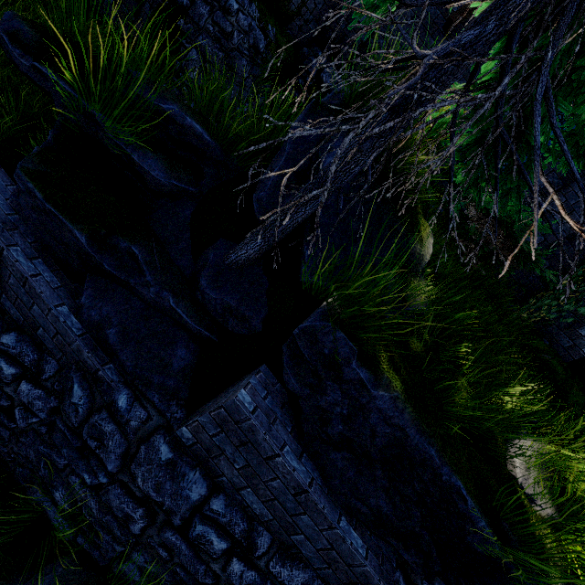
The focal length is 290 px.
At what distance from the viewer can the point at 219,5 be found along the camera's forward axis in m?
5.30

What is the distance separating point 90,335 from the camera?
2988 millimetres

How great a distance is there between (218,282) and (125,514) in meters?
2.42

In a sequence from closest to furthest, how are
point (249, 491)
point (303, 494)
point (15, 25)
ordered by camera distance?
point (303, 494) < point (249, 491) < point (15, 25)

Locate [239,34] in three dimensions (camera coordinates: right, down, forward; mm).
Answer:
(-989, -4859, 5504)

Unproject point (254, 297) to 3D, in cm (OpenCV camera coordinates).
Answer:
(-39, 5, 298)

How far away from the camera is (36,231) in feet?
9.42

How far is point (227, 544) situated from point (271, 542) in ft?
1.29

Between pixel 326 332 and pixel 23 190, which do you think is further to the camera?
pixel 23 190

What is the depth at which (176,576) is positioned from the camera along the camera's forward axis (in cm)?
279

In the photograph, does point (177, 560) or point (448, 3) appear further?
point (177, 560)

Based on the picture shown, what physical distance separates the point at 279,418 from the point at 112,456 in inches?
66.3

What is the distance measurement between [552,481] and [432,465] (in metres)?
1.68

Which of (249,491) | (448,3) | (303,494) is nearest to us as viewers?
(448,3)

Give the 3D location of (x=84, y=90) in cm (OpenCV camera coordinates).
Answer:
(-200, -193, 281)

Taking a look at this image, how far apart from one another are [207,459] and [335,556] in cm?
134

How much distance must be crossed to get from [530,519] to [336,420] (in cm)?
239

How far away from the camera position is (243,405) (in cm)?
230

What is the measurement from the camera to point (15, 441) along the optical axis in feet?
10.8

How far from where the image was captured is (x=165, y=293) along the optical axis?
2920 mm

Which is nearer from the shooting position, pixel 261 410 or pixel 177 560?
pixel 261 410

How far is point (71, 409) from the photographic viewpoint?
2.88m

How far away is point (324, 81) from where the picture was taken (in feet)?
24.6
